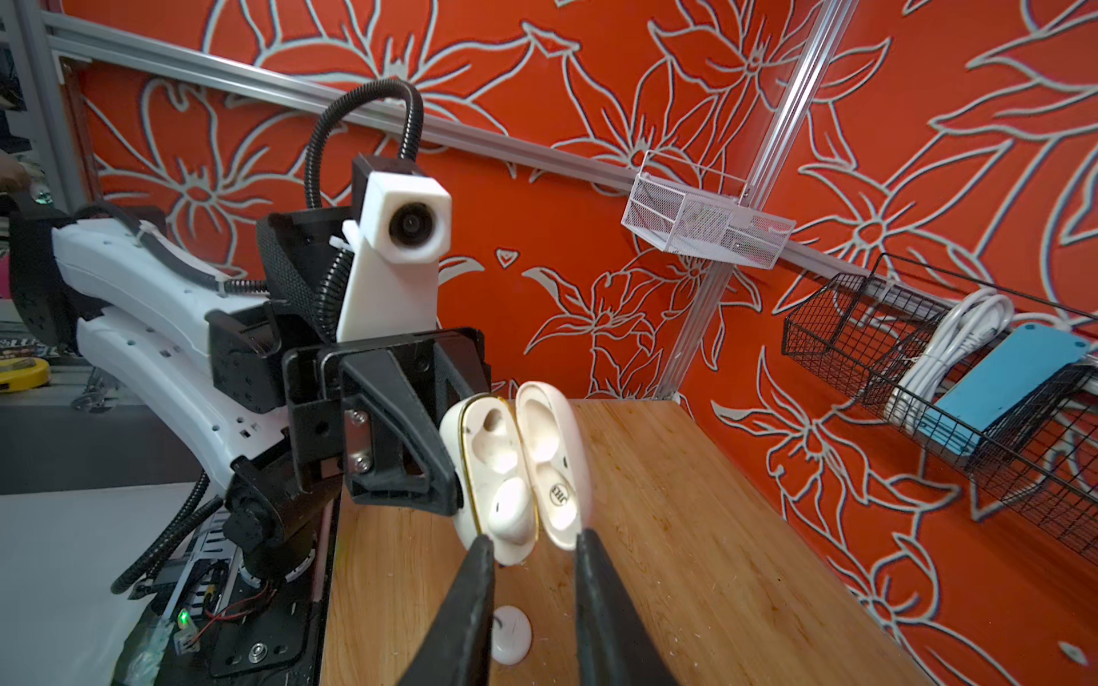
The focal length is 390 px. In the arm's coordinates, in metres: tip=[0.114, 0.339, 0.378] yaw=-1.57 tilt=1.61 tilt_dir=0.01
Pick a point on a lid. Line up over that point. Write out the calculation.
Lid: at (549, 458)
Spot straight below the gripper: below the image
Offset right in the image ~ 0.008 m
Offset up in the image ~ 0.039 m
Image right, in the arm's axes = (cos(yaw), sin(yaw)) = (cos(-1.57), sin(-1.57)) = (0.001, -1.000)
Image up, in the arm's axes = (-sin(yaw), cos(yaw)) = (1.000, 0.001)
Move = offset right * image right + offset up * image up = 0.008 * (0.001, -1.000) + 0.039 * (1.000, 0.001) = (0.039, -0.008) m
New position = tip + move = (0.114, 0.339) + (0.039, -0.008) = (0.153, 0.331) m
Distance to move = sqrt(0.039**2 + (-0.008)**2) = 0.040 m
Lined up before moving (within 0.02 m)? 0.040 >= 0.02, so no
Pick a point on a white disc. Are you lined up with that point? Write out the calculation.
White disc: at (512, 638)
Spot straight below the gripper: below the image
Offset right in the image ~ 0.058 m
Offset up in the image ~ 0.173 m
Image right, in the arm's axes = (cos(yaw), sin(yaw)) = (cos(-1.57), sin(-1.57)) = (0.001, -1.000)
Image up, in the arm's axes = (-sin(yaw), cos(yaw)) = (1.000, 0.001)
Move = offset right * image right + offset up * image up = 0.058 * (0.001, -1.000) + 0.173 * (1.000, 0.001) = (0.173, -0.058) m
New position = tip + move = (0.114, 0.339) + (0.173, -0.058) = (0.287, 0.281) m
Distance to move = sqrt(0.173**2 + (-0.058)**2) = 0.182 m
Lined up (within 0.02 m)? 0.182 >= 0.02, so no
